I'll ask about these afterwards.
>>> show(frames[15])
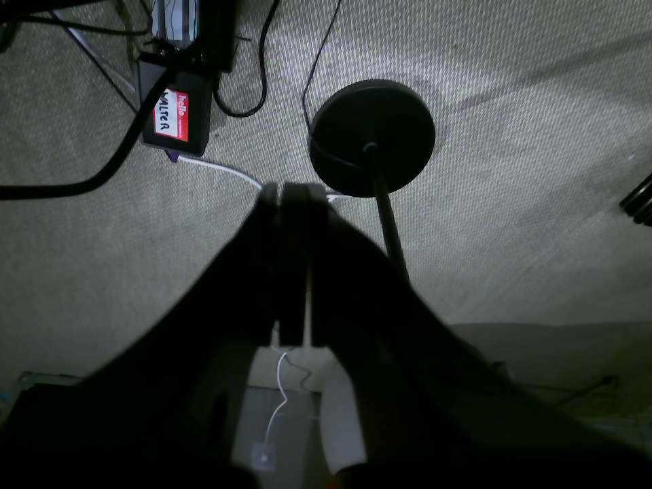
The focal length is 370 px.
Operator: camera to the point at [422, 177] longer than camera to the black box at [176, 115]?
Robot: yes
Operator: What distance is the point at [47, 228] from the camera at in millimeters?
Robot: 770
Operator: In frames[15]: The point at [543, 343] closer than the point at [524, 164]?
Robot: no
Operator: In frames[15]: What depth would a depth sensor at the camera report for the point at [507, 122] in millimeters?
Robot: 643
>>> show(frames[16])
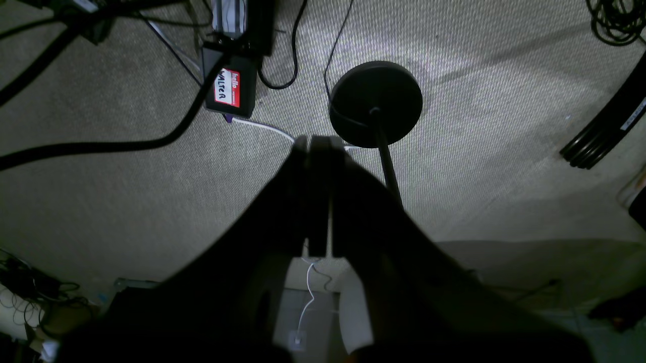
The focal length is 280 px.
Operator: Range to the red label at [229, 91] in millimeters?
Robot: 533
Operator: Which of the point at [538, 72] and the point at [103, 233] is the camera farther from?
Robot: point at [103, 233]
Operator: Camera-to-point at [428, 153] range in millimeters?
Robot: 752
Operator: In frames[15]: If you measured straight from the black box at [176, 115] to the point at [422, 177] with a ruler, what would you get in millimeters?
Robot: 445
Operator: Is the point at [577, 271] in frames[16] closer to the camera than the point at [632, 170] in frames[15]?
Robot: no
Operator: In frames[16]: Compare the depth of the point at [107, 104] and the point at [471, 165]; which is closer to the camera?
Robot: point at [107, 104]
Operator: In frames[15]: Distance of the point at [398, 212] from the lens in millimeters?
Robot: 780
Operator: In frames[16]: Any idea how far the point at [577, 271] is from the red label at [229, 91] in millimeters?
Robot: 1662
